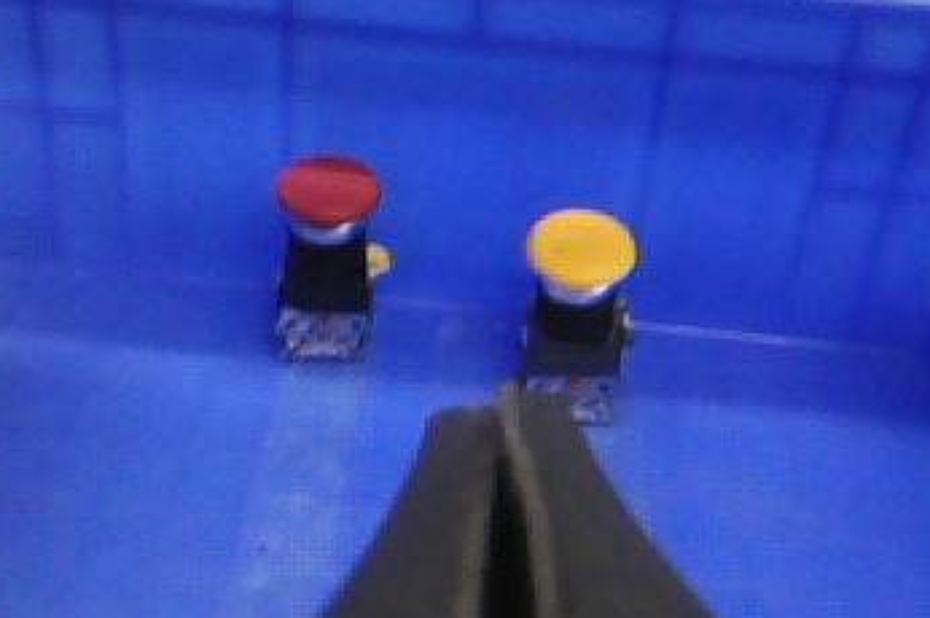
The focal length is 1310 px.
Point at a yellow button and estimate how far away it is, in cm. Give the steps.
Position in the image: (576, 248)
Edges: (528, 248), (635, 248)
Size in pixels = 635 − 528 = 107 px
Actual size ≈ 3.7 cm
Distance = focal length × actual size / size in pixels = 1310 × 3.7 / 107 = 45.3 cm
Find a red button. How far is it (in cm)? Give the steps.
Position in the image: (318, 189)
Edges: (278, 192), (380, 192)
Size in pixels = 380 − 278 = 102 px
Actual size ≈ 3.6 cm
Distance = focal length × actual size / size in pixels = 1310 × 3.6 / 102 = 46.2 cm
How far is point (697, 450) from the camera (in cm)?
47.6
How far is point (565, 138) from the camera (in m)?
0.484
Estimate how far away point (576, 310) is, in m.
0.450
